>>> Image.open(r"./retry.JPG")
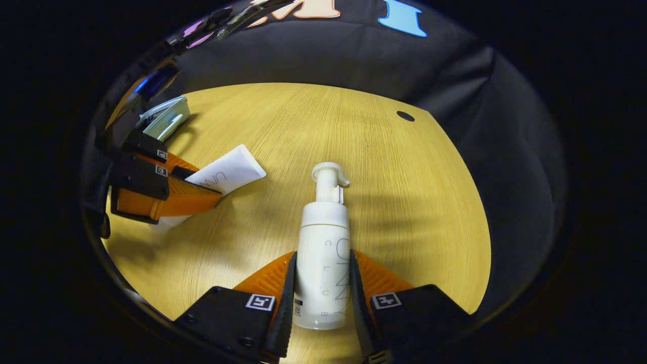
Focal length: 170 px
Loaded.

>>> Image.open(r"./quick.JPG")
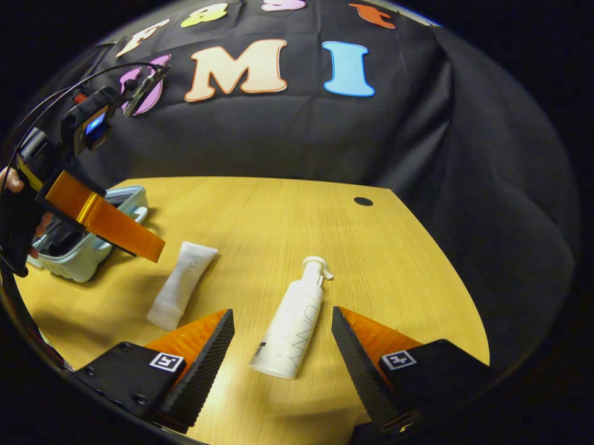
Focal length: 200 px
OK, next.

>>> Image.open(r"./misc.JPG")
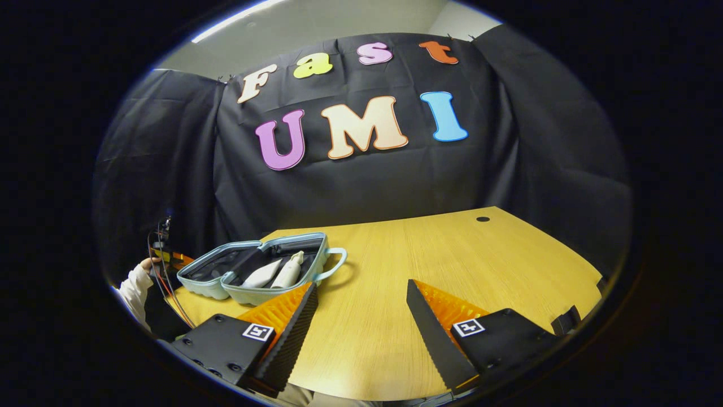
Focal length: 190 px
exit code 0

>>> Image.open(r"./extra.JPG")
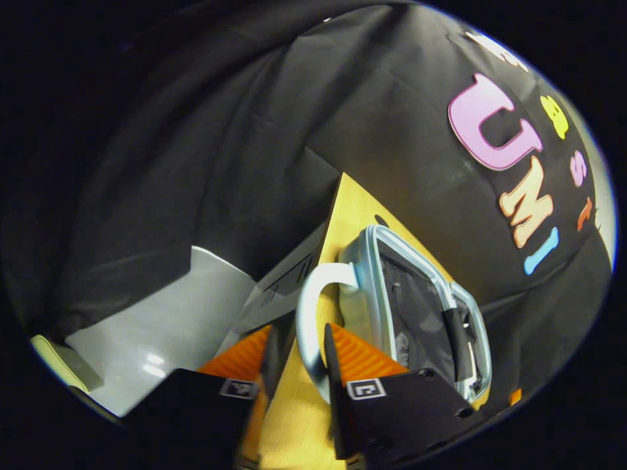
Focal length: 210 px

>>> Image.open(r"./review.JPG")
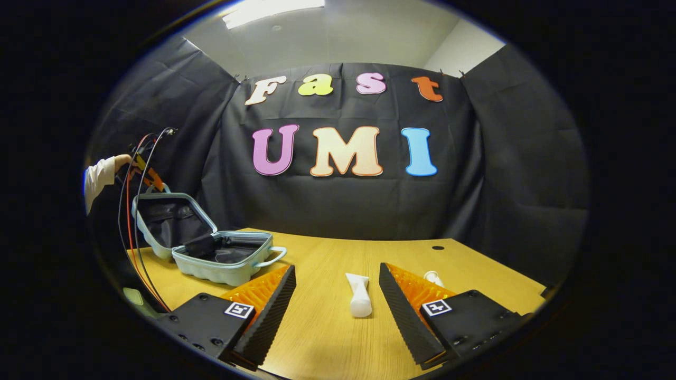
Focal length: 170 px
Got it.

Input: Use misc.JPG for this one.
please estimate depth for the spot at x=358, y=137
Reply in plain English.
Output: 0.733 metres, roughly.
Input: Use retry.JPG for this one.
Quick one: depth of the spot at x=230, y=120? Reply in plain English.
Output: The camera is 0.298 metres from the spot at x=230, y=120.
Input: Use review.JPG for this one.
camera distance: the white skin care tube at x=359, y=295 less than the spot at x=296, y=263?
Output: Yep.
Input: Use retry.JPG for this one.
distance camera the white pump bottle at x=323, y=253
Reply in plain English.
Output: It's 0.117 metres away.
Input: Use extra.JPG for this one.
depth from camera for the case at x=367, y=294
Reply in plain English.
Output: About 0.191 metres.
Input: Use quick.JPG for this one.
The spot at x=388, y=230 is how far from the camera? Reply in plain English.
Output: About 0.429 metres from the camera.
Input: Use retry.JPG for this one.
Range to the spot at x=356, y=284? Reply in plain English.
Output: Estimated at 0.089 metres.
